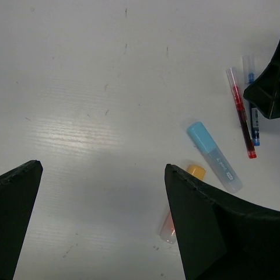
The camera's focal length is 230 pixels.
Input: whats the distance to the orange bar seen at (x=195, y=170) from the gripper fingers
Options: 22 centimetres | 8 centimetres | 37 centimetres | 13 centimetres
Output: 22 centimetres
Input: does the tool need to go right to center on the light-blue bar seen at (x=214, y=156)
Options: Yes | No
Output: Yes
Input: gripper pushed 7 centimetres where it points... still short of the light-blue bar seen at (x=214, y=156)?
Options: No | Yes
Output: Yes
